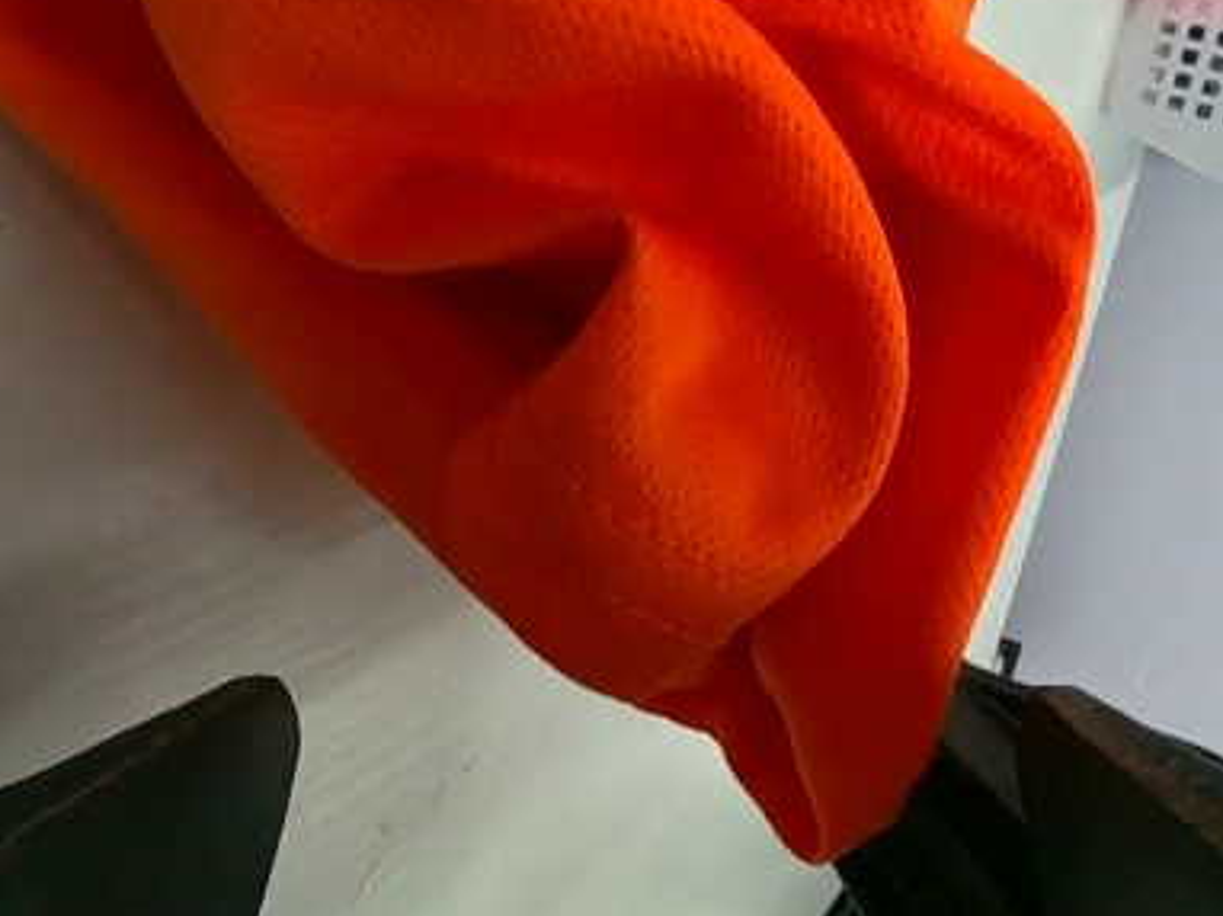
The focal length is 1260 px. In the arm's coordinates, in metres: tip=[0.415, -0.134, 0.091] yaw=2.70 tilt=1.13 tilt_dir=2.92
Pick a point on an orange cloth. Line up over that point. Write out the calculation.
Orange cloth: at (555, 110)
Where the gripper would land: (655, 704)
Error right in the image ≈ -0.010 m
Error up in the image ≈ 0.074 m
Image right, in the arm's axes = (cos(yaw), sin(yaw)) = (cos(2.70), sin(2.70)) = (-0.904, 0.427)
Image up, in the arm's axes = (-sin(yaw), cos(yaw)) = (-0.427, -0.904)
Move = error right × image right + error up × image up = -0.010 × (-0.904, 0.427) + 0.074 × (-0.427, -0.904) = (-0.023, -0.071) m
Goal = tip + move = (0.415, -0.134) + (-0.023, -0.071) = (0.392, -0.205) m
Length of the move = √((-0.023)² + (-0.071)²) = 0.075 m
Lined up to begin with (within 0.02 m)? 0.075 ≥ 0.02, so no
